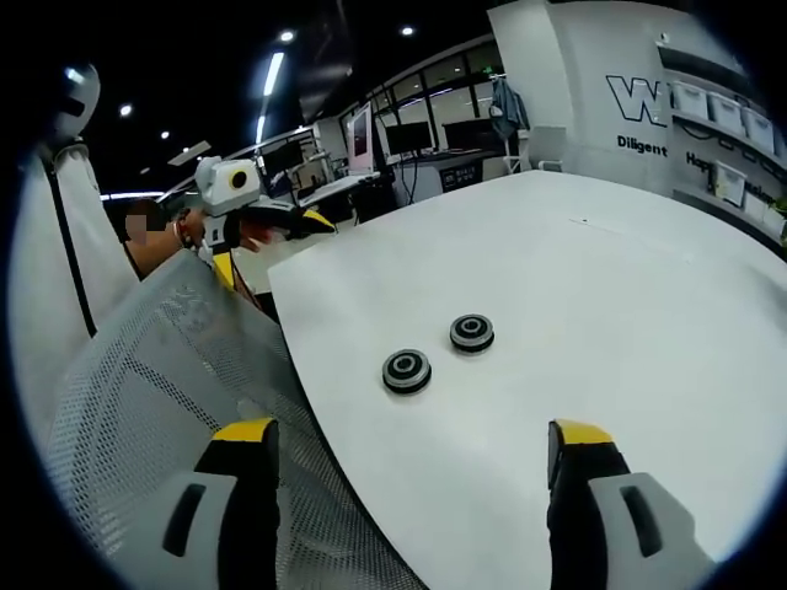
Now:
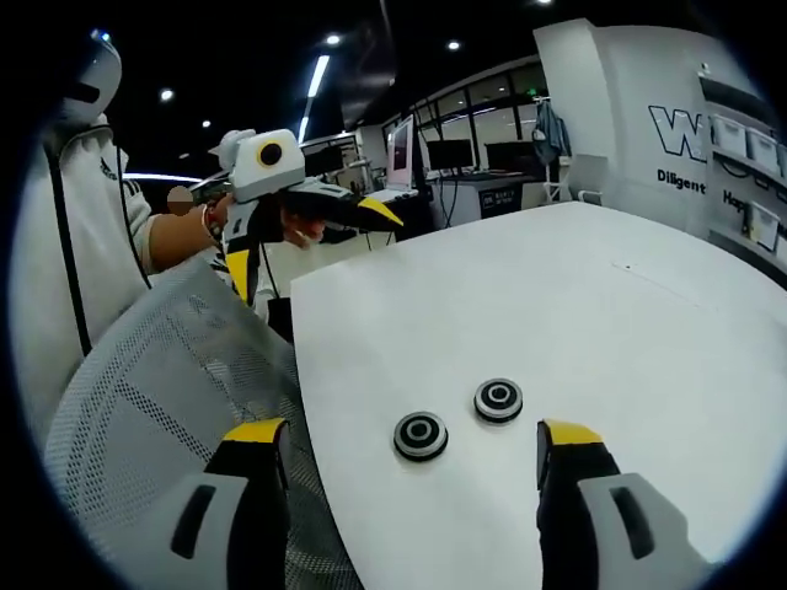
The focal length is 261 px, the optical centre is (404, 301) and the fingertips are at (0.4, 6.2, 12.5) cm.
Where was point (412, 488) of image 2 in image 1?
[404, 418]
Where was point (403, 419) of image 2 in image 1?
[390, 357]
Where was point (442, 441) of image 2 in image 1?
[426, 372]
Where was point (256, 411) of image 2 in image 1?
[251, 393]
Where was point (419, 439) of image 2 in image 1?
[405, 371]
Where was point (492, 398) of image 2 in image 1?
[465, 330]
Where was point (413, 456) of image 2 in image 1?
[400, 388]
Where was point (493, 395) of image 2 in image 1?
[466, 327]
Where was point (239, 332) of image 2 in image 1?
[228, 315]
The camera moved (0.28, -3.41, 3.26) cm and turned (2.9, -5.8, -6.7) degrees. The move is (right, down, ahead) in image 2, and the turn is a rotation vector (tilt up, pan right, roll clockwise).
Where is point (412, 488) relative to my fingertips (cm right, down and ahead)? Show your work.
Match in image 1: (404, 418)
Lens distortion: too large to triangulate
Depth ≈ 16.0 cm
Right of the camera ≈ 0.6 cm
Down from the camera ≈ 14.1 cm
From the fingertips = (right, down, depth) - fingertips = (0.6, 14.1, 16.0) - (0.4, 6.2, 12.5) = (0.2, 7.9, 3.5) cm
Between the fingers? no
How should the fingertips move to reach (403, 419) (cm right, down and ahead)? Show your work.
Match in image 1: (390, 357)
Lens distortion: too large to triangulate
Depth ≈ 20.1 cm
Right of the camera ≈ 0.0 cm
Down from the camera ≈ 9.8 cm
From the fingertips = (right, down, depth) - fingertips = (0.0, 9.8, 20.1) - (0.4, 6.2, 12.5) = (-0.4, 3.6, 7.6) cm
Between the fingers? no
